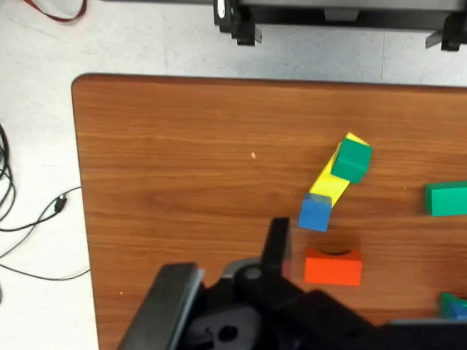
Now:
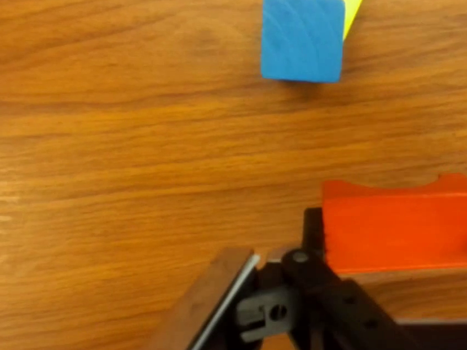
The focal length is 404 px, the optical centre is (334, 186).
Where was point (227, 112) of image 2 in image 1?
hidden
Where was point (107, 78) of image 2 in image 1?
[229, 205]
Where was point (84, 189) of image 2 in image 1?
[208, 249]
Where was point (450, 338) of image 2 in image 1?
on the gripper
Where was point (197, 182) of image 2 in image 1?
hidden
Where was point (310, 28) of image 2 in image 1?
[317, 212]
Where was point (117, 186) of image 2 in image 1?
[223, 249]
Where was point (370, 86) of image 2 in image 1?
[340, 223]
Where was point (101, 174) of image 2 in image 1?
[217, 243]
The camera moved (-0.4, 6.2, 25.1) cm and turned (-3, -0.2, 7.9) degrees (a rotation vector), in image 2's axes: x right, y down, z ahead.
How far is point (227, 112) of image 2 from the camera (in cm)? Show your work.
In image 1: hidden, so can't triangulate
Depth ≈ 19.1 cm
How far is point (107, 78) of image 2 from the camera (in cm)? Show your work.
In image 1: (229, 205)
Lens distortion: small
With the camera's turn undone = (229, 205) rotated by (3, 0.2, -7.9) degrees = (233, 198)
Shift in x = 233 - 107 = 126 px
Pixels from centre = 233 - 334 = -101 px
Depth = (focal length · move right - pixels from centre · move ahead) / shift = (404 · (-0.4) - (-101) · 25.1) / 126 = (-161.6 - (-2535.1)) / 126 = 2373.5 / 126 = 18.8 cm
